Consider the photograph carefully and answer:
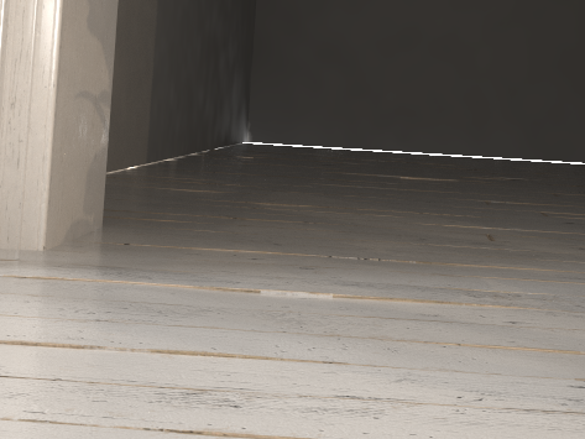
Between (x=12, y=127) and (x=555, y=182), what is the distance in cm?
372

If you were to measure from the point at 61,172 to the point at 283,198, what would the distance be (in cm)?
146

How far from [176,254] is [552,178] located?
3.81 meters

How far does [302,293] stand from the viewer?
6.17 ft

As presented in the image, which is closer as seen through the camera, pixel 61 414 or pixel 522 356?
pixel 61 414

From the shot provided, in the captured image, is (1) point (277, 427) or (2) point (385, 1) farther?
(2) point (385, 1)

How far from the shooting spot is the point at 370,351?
1473 millimetres

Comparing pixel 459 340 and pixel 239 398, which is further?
pixel 459 340

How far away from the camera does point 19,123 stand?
2.20 meters

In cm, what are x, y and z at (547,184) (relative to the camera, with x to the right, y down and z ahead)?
(122, -16, 520)

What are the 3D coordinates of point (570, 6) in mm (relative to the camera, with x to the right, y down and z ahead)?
(2070, -1571, 7904)

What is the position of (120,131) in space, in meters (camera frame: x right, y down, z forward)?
(-0.69, -0.36, 4.50)

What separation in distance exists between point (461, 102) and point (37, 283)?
649cm

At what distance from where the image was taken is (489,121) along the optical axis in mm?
8048

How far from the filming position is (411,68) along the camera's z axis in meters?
8.07

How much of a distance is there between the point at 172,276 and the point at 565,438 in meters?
1.00

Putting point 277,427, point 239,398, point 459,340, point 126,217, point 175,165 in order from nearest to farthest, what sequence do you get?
point 277,427
point 239,398
point 459,340
point 126,217
point 175,165

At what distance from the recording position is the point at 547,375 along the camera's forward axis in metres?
1.39

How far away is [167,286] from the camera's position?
1.90 m

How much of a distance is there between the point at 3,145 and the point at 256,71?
6.06 m

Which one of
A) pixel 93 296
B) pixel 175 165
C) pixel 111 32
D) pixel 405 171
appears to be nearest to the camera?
pixel 93 296

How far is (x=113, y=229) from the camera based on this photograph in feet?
8.57

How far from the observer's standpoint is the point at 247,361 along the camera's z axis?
1.40 m
